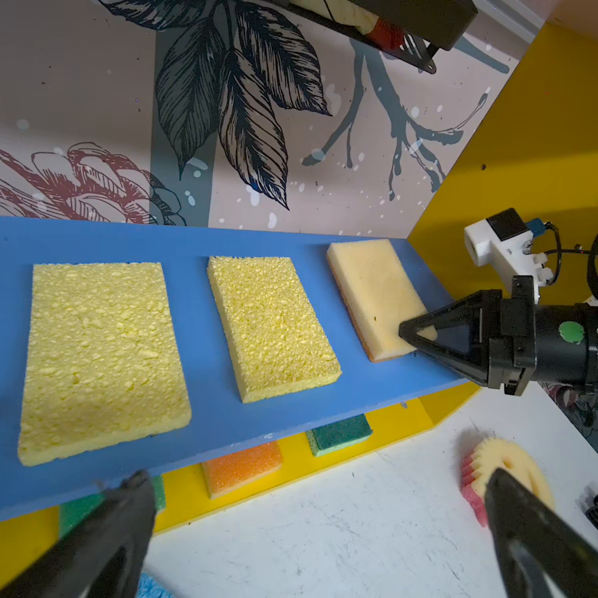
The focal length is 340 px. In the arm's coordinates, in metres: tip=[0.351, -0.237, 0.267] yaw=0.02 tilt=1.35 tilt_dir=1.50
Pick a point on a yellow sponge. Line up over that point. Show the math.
Yellow sponge: at (271, 326)
Where the gripper would land: (230, 583)
Error right in the picture: about 0.000 m
Error up in the picture: about 0.142 m
Picture right, in the arm's axes = (cos(yaw), sin(yaw)) = (cos(0.02), sin(0.02)) = (1.000, 0.020)
Picture up, in the arm's axes = (-sin(yaw), cos(yaw)) = (-0.020, 1.000)
Move = error right * picture right + error up * picture up = 0.000 * (1.000, 0.020) + 0.142 * (-0.020, 1.000) = (-0.003, 0.142) m
Target = tip + move = (0.351, -0.237) + (-0.003, 0.142) = (0.348, -0.095) m
Length of the move = sqrt((-0.003)^2 + 0.142^2) = 0.142 m
Lined up before the move (within 0.02 m)? 0.142 >= 0.02, so no
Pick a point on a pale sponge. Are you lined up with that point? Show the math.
Pale sponge: at (375, 295)
Where the gripper would land: (230, 583)
Error right in the picture: about 0.093 m
Error up in the picture: about 0.201 m
Picture right, in the arm's axes = (cos(yaw), sin(yaw)) = (cos(0.02), sin(0.02)) = (1.000, 0.020)
Picture up, in the arm's axes = (-sin(yaw), cos(yaw)) = (-0.020, 1.000)
Move = error right * picture right + error up * picture up = 0.093 * (1.000, 0.020) + 0.201 * (-0.020, 1.000) = (0.089, 0.203) m
Target = tip + move = (0.351, -0.237) + (0.089, 0.203) = (0.440, -0.034) m
Length of the move = sqrt(0.089^2 + 0.203^2) = 0.222 m
Lined up (within 0.02 m)? 0.222 >= 0.02, so no
